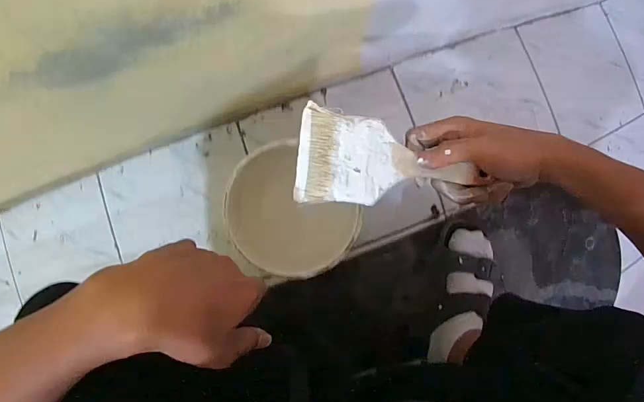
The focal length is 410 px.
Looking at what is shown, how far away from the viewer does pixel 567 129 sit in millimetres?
732

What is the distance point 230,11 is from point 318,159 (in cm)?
16.1

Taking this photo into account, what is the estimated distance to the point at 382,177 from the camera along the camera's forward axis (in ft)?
1.140

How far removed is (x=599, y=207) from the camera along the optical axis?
30.0cm

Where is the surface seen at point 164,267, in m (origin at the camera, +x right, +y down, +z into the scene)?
(-0.097, 0.043, 0.240)

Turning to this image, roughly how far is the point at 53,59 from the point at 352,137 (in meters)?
0.279

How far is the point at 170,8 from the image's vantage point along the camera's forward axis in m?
0.297

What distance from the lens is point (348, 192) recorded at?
1.137 ft

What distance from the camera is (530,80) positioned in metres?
0.737

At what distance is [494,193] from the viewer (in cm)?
68.9

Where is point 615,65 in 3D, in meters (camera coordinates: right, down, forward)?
(0.721, -0.288, 0.750)

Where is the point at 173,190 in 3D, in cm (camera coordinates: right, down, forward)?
(-27.1, -1.5, 71.5)

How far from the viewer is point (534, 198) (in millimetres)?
683

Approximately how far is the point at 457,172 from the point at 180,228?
53.5 cm

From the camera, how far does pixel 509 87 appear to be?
2.415 feet
